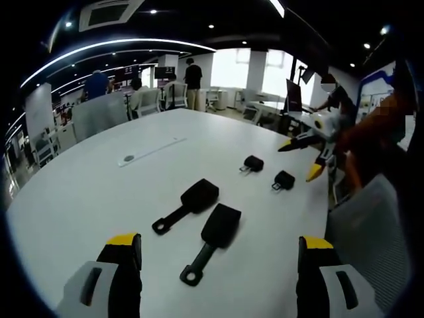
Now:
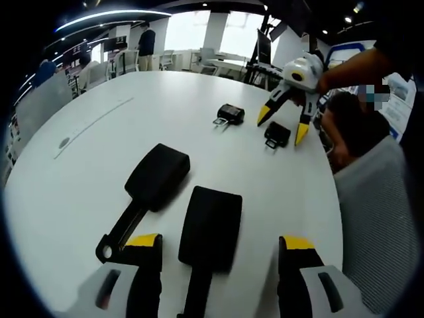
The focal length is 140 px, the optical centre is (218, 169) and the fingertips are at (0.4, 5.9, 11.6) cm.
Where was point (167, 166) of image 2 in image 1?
[206, 191]
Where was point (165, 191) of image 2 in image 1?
[203, 204]
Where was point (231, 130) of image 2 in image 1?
[251, 175]
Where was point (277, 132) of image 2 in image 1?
[283, 179]
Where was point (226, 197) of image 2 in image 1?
[233, 210]
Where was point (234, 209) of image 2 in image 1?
[236, 216]
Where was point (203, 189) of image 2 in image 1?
[222, 205]
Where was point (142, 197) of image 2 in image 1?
[189, 204]
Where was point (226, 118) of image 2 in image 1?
[250, 166]
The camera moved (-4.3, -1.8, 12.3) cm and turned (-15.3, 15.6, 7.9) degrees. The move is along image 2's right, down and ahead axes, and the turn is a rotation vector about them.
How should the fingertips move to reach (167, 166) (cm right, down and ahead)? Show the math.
Same point in image 1: (206, 191)
Lens distortion: small
Corrected for the turn = (206, 191) rotated by (15.3, -15.6, -7.9) degrees = (167, 158)
Parallax in y = 158 - 166 = -8 px, too small to triangulate
Estimated depth ≈ 14.4 cm
Right of the camera ≈ -5.4 cm
Down from the camera ≈ -0.3 cm
Offset = (right, down, depth) - fingertips = (-5.4, -0.3, 14.4) - (0.4, 5.9, 11.6) = (-5.8, -6.2, 2.8) cm
Between the fingers? no
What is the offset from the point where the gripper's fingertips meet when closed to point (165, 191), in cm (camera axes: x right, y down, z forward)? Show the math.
Same point in image 1: (203, 204)
Lens distortion: small
Corrected for the turn = (203, 204) rotated by (15.3, -15.6, -7.9) degrees = (166, 171)
Parallax in y = 171 - 191 = -20 px
Pixels from centre = 171 - 169 = 2 px
Depth = (focal length · move down - pixels from centre · move ahead) / parallax = (140 · (-1.8) - 2 · 12.3) / (-20) = (-252 - 24.6) / (-20) = -276.6 / (-20) = 13.8 cm
Right of the camera ≈ -5.5 cm
Down from the camera ≈ 2.3 cm
Offset = (right, down, depth) - fingertips = (-5.5, 2.3, 13.8) - (0.4, 5.9, 11.6) = (-5.9, -3.6, 2.2) cm
Between the fingers? no
